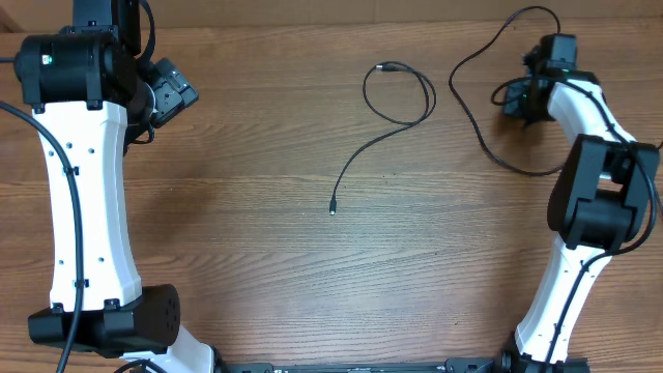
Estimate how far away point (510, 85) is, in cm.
91.1
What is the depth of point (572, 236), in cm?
58.0
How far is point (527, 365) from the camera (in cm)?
67.0
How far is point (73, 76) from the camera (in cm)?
39.3
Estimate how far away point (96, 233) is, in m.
0.398
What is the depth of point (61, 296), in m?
0.397
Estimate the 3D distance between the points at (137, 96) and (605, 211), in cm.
54.8
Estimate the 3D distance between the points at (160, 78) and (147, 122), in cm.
5.9
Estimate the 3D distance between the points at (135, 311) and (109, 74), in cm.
20.5
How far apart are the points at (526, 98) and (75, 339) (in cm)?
79.3
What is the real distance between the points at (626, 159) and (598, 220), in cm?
8.5
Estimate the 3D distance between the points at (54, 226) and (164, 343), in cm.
15.2
